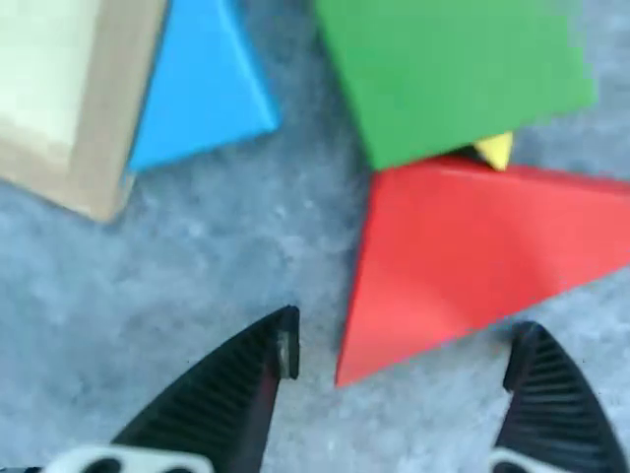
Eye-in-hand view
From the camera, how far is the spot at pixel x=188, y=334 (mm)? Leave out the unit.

123

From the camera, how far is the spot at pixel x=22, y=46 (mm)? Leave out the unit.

85

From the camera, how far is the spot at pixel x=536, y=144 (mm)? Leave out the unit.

87

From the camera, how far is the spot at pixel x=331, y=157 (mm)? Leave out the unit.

93

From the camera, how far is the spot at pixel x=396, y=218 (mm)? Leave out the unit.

88

